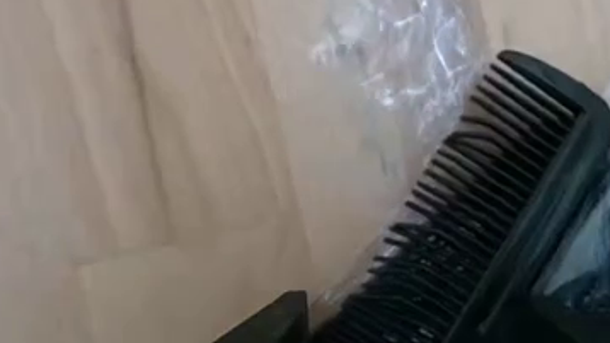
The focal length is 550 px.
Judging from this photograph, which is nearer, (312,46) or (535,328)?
(535,328)

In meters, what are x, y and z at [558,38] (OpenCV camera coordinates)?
(0.057, -0.030, 0.120)

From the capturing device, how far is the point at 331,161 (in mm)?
121

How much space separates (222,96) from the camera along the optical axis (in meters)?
0.12

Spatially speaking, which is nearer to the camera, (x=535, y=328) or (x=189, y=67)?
(x=535, y=328)

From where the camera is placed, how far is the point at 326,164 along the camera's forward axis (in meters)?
0.12

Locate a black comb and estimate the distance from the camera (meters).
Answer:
(464, 249), 0.108 meters

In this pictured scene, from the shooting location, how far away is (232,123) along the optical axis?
0.409 ft

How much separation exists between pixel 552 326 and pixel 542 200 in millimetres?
31

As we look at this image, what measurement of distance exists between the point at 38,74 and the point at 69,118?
13mm

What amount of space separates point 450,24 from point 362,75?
2.3 cm

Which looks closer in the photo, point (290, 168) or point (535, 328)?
point (535, 328)

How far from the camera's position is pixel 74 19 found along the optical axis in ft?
0.43

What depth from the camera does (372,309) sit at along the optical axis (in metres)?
0.11

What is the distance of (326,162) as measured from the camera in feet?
0.40

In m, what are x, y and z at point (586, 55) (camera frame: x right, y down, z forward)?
(0.064, -0.026, 0.119)

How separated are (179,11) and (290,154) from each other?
0.135ft

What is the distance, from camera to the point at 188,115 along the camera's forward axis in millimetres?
126
